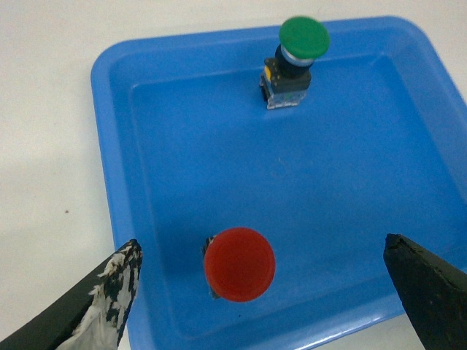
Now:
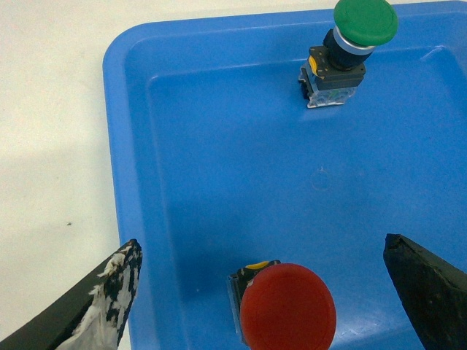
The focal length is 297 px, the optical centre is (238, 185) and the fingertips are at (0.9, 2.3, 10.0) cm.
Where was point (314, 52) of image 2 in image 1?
[268, 63]
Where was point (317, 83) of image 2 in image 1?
[272, 88]
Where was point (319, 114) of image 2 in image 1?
[277, 114]
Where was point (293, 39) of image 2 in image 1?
[255, 50]
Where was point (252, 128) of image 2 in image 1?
[221, 128]
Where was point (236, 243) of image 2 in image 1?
[209, 227]
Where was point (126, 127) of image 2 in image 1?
[113, 130]
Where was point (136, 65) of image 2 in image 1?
[120, 77]
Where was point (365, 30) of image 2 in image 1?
[303, 47]
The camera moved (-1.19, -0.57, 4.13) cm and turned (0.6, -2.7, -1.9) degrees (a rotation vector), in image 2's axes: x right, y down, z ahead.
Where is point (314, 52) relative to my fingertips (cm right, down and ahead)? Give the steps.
In image 1: (268, 63)
Lens distortion: small
With the camera's turn undone = (268, 63) rotated by (-0.6, 2.7, 1.9) degrees = (286, 67)
Parallax in x = 286 − 314 = -28 px
Pixels from centre = 286 − 238 = 48 px
Depth = (focal length × move right − pixels from centre × move ahead) / parallax = (297 × (-1.19) − 48 × 4.13) / (-28) = (-353.43 − 198.24) / (-28) = -551.67 / (-28) = 19.7 cm
Right of the camera = (x − centre x) × depth / focal length = (314 − 238) × 19.7 / 297 = 5.0 cm
Down from the camera = (y − centre y) × depth / focal length = (52 − 185) × 19.7 / 297 = -8.8 cm
From the fingertips = (right, down, depth) − fingertips = (5.0, -8.8, 19.7) − (0.9, 2.3, 10.0) = (4.1, -11.1, 9.7) cm
If I closed now, would that point be between the fingertips? no
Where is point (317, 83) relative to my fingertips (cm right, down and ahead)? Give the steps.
In image 1: (272, 88)
Lens distortion: small
With the camera's turn undone = (272, 88) rotated by (-0.6, 2.7, 1.9) degrees = (289, 92)
Parallax in x = 289 − 317 = -28 px
Pixels from centre = 289 − 238 = 51 px
Depth = (focal length × move right − pixels from centre × move ahead) / parallax = (297 × (-1.19) − 51 × 4.13) / (-28) = (-353.43 − 210.63) / (-28) = -564.06 / (-28) = 20.1 cm
Right of the camera = (x − centre x) × depth / focal length = (317 − 238) × 20.1 / 297 = 5.3 cm
Down from the camera = (y − centre y) × depth / focal length = (83 − 185) × 20.1 / 297 = -6.9 cm
From the fingertips = (right, down, depth) − fingertips = (5.3, -6.9, 20.1) − (0.9, 2.3, 10.0) = (4.4, -9.2, 10.1) cm
If I closed now, would that point be between the fingertips? no
